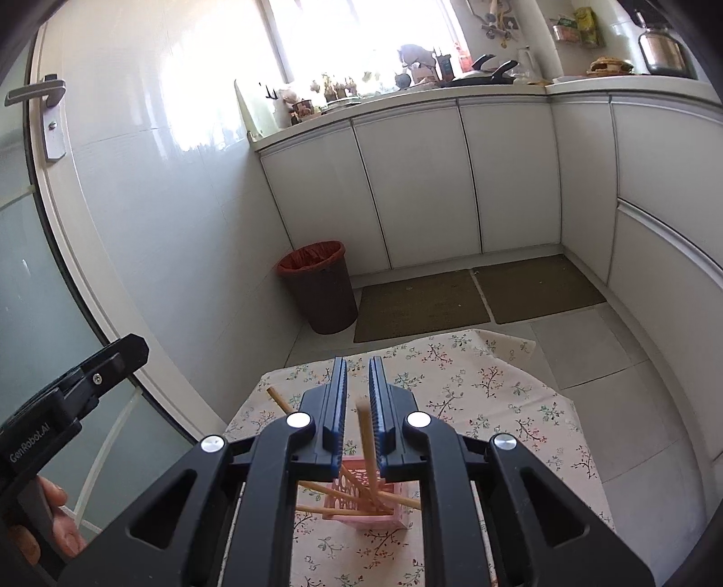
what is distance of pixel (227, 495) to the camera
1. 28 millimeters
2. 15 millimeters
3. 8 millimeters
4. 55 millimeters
4.
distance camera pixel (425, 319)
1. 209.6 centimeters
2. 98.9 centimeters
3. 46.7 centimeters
2.
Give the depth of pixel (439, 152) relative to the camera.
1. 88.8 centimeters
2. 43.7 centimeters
1.
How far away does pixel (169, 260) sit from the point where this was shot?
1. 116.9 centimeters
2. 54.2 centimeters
2.
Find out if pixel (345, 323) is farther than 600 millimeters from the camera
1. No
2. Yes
2.
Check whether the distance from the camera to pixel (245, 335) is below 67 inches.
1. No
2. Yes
2.
